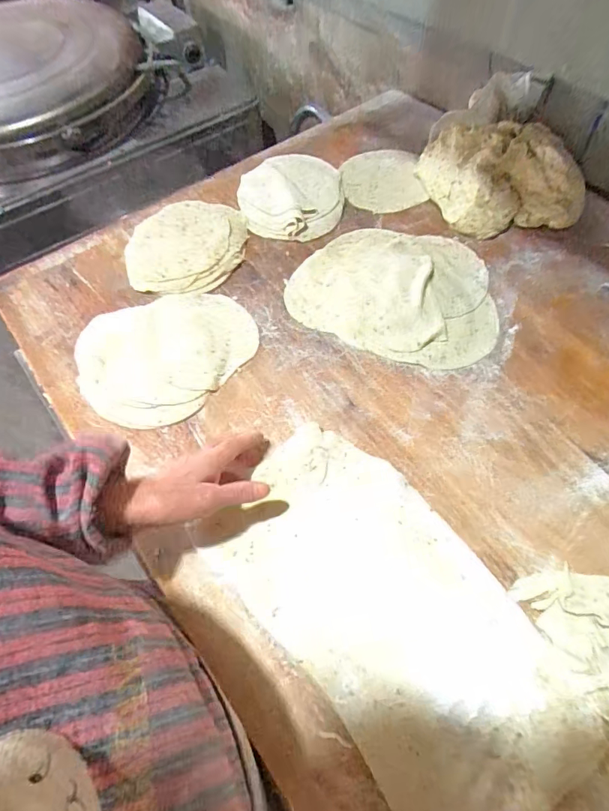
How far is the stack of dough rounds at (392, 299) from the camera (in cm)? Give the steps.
Endpoints: (286, 281), (498, 337)
Actual size ≈ 28.4 cm
Apparent size = √((498 − 286)² + (337 − 281)²) = 219 px
Focal length ≈ 450 px
Distance = focal length × actual size / apparent size = 450 × 28.4 / 219 = 58.4 cm
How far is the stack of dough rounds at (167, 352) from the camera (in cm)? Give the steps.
Endpoints: (74, 349), (258, 349)
Actual size ≈ 22.5 cm
Apparent size = 258 − 74 = 184 px
Distance = focal length × actual size / apparent size = 450 × 22.5 / 184 = 55.0 cm
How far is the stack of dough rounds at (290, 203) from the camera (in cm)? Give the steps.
Endpoints: (236, 198), (344, 198)
Actual size ≈ 16.4 cm
Apparent size = 344 − 236 = 108 px
Distance = focal length × actual size / apparent size = 450 × 16.4 / 108 = 68.3 cm
